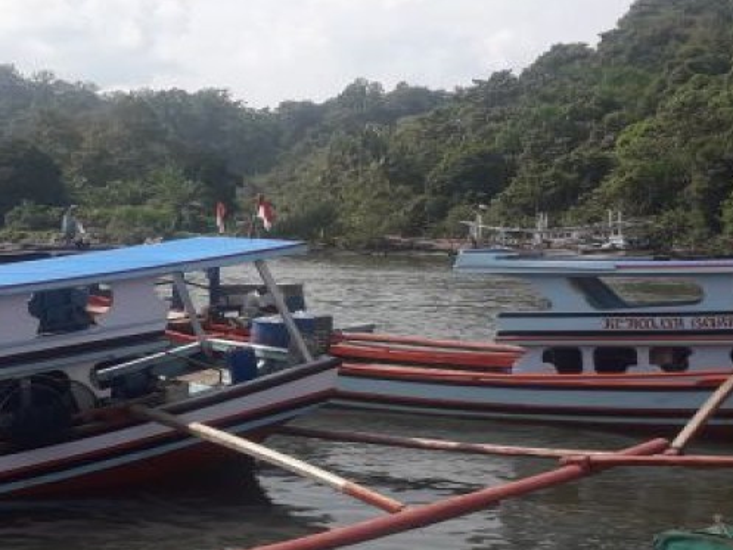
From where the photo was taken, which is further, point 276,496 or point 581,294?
point 581,294

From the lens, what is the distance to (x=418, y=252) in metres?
68.5

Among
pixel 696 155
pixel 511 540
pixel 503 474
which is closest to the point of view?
pixel 511 540

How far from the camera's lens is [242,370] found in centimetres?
1689

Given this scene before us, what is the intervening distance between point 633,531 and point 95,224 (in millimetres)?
64648

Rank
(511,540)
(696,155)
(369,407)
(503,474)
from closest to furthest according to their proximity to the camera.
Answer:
(511,540) < (503,474) < (369,407) < (696,155)

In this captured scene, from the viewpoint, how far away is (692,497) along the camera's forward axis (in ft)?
54.3

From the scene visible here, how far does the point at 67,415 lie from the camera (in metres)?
15.1

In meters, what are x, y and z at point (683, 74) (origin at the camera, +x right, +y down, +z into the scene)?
(17.47, -11.22, 77.24)

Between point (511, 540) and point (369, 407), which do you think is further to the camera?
point (369, 407)

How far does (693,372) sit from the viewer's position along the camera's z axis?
19538 millimetres

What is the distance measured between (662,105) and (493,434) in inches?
2200

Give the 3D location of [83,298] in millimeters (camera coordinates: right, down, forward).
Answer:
(-3403, 292, 16019)

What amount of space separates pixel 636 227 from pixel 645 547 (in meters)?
46.8

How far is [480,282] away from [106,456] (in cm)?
3676

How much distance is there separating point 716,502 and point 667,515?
3.51 feet

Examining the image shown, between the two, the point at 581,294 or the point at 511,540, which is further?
the point at 581,294

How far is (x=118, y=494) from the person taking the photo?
51.6 feet

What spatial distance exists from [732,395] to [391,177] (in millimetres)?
61693

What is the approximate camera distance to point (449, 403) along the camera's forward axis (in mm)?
20730

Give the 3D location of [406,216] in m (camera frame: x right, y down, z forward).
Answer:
(2.08, -3.22, 74.01)

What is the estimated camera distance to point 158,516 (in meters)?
15.1

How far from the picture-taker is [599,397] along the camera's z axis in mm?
19593
